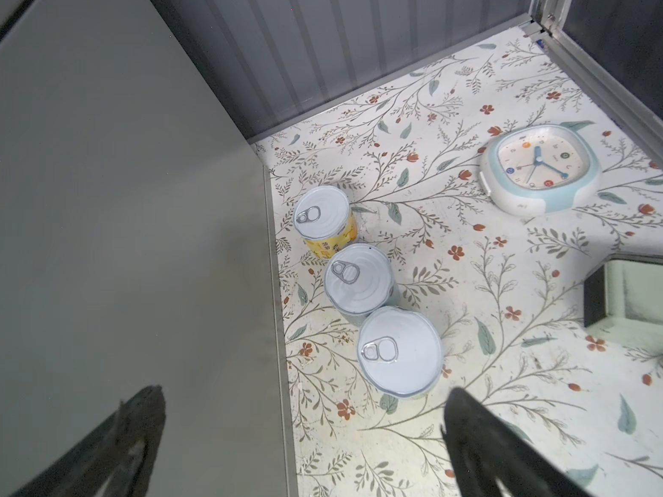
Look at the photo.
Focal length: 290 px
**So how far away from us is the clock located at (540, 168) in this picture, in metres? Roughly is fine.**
0.34

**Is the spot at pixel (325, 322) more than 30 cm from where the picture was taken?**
Yes

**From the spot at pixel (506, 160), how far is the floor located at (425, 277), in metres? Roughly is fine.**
0.16

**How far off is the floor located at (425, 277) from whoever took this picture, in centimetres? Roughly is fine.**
35

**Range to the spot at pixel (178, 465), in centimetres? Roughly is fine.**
17

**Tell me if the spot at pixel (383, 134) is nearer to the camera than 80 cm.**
Yes

